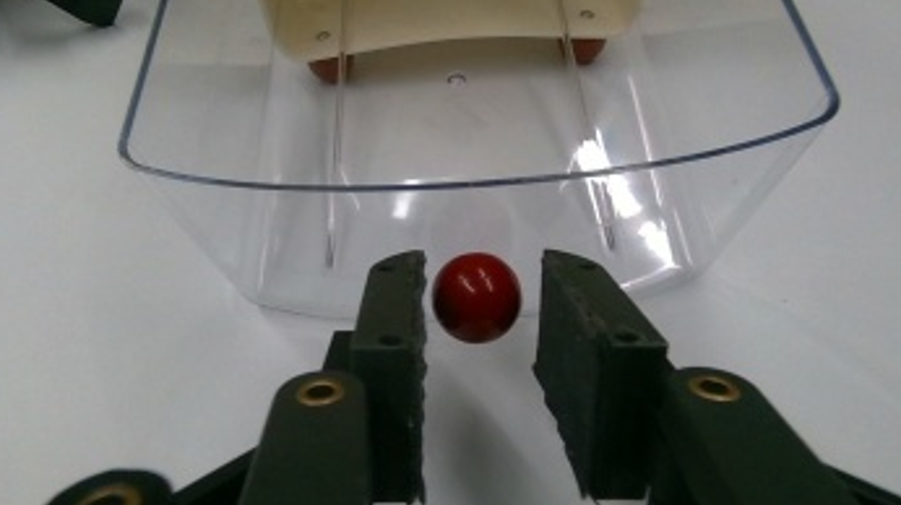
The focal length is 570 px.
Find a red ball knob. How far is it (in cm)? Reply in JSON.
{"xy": [477, 295], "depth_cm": 8.9}
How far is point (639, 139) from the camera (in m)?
0.183
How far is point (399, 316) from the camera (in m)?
0.079
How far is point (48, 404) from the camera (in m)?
0.135
